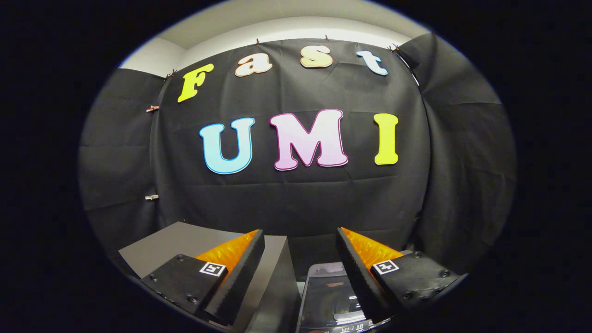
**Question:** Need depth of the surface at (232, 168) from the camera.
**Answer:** 74 centimeters

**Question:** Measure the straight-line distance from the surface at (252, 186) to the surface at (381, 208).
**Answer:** 70 centimeters

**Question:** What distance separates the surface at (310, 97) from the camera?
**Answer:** 67 centimeters

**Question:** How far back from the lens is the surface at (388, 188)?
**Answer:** 70 centimeters

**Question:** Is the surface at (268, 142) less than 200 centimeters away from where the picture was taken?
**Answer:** yes

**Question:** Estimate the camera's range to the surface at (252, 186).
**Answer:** 74 centimeters

